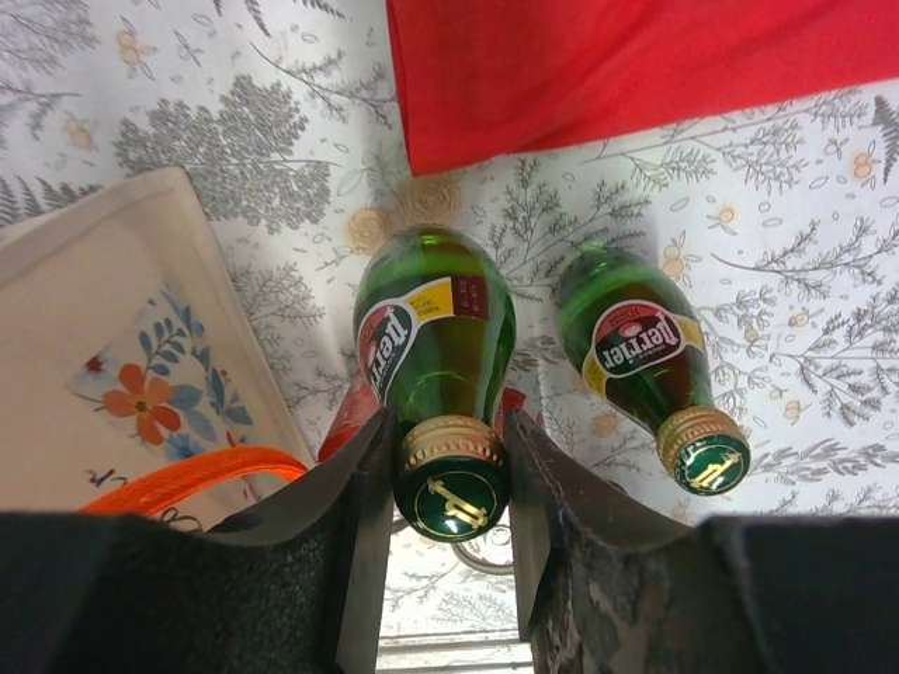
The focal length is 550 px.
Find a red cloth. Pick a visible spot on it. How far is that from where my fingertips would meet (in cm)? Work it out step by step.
Where the fingertips would meet: at (451, 412), depth ≈ 14.9 cm
Red cloth: at (497, 76), depth ≈ 29.4 cm
Forward = object depth - fingertip depth = 29.4 - 14.9 = 14.5 cm
Right of the fingertips ≈ 2.4 cm
Down from the fingertips ≈ -16.2 cm
Distance = √(forward² + right² + down²) = √(14.5² + 2.4² + (-16.2)²) = 21.9 cm
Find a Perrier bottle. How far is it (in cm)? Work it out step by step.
Position in the image: (436, 315)
Opposite edges: (370, 384), (502, 384)
Apparent size = 502 - 370 = 132 px
Physical size ≈ 4.0 cm
Distance = focal length · physical size / apparent size = 550 · 4.0 / 132 = 16.7 cm
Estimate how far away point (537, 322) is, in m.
0.364
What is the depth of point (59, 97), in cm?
32.1
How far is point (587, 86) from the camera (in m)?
0.290
